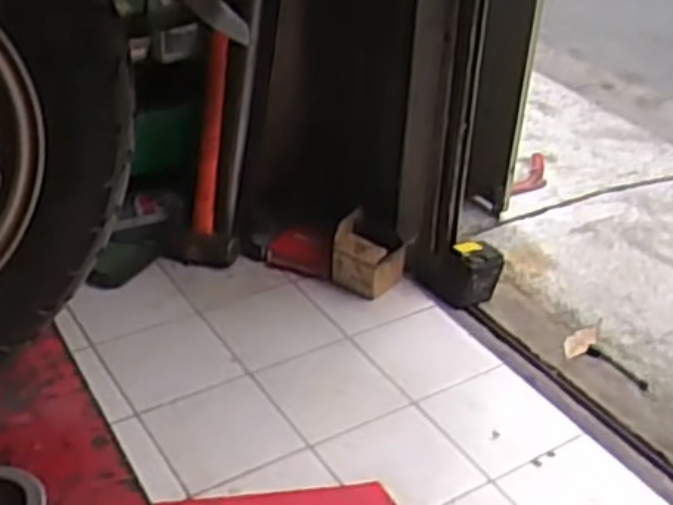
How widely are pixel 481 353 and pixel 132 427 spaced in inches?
25.23

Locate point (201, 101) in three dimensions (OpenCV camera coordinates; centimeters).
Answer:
(-28.9, -32.4, 197.6)

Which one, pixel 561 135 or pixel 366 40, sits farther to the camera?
pixel 561 135

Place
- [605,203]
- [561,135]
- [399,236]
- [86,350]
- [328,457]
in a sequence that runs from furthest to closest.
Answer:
[561,135]
[605,203]
[399,236]
[86,350]
[328,457]

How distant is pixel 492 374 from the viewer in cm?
162.7

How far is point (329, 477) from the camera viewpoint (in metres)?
1.41

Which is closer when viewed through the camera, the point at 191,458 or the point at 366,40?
the point at 191,458

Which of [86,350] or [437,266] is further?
[437,266]

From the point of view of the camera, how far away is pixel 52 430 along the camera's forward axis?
0.74 metres

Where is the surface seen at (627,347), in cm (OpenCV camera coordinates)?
(59.8, 19.5, 186.1)

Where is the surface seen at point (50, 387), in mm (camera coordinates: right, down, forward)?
(-241, 114, 783)

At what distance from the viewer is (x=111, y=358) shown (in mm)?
1648

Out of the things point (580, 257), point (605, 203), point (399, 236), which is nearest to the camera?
point (399, 236)

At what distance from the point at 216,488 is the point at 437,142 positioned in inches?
30.30

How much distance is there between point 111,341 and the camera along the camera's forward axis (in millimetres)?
1679

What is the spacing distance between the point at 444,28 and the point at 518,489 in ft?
2.66

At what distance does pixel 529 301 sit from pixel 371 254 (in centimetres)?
39.2

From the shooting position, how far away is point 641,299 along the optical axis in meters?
2.04

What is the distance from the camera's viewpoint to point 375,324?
1.76 m

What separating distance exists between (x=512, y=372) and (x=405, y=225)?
0.38m

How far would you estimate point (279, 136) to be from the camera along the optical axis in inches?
75.41

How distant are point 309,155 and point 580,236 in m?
0.77

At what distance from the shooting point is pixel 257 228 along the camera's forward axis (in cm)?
198.8
